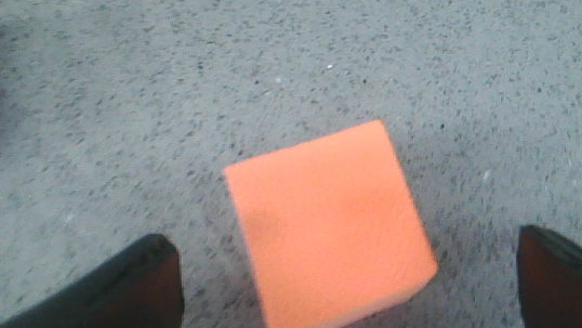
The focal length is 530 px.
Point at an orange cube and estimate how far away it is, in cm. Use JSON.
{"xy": [340, 249], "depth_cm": 17.3}
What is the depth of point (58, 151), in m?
0.240
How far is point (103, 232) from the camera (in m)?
0.228
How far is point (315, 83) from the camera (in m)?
0.268
